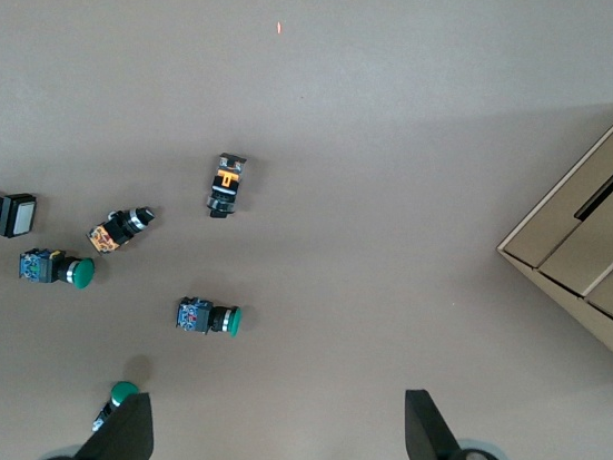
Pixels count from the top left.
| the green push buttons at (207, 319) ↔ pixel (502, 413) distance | 0.456 m. |
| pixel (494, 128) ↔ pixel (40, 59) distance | 0.538 m. |
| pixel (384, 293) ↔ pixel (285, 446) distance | 0.279 m. |
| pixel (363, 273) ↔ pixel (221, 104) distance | 0.275 m. |
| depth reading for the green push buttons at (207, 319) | 0.546 m. |
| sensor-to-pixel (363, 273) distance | 0.567 m. |
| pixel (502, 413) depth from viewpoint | 0.630 m. |
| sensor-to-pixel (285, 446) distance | 0.631 m. |
